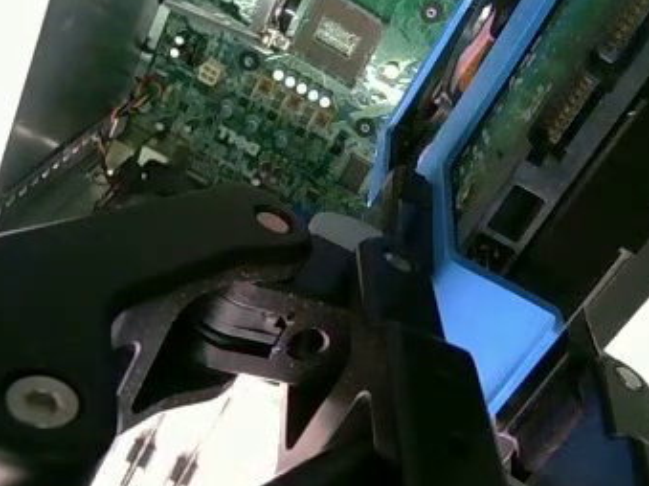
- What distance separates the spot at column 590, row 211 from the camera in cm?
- 13.0 centimeters
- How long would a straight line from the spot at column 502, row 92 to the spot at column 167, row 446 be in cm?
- 50.9 centimeters
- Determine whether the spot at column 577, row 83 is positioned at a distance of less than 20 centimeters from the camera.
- yep
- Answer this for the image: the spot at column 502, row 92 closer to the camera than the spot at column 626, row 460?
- nope
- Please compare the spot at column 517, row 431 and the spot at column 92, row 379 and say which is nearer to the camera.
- the spot at column 92, row 379
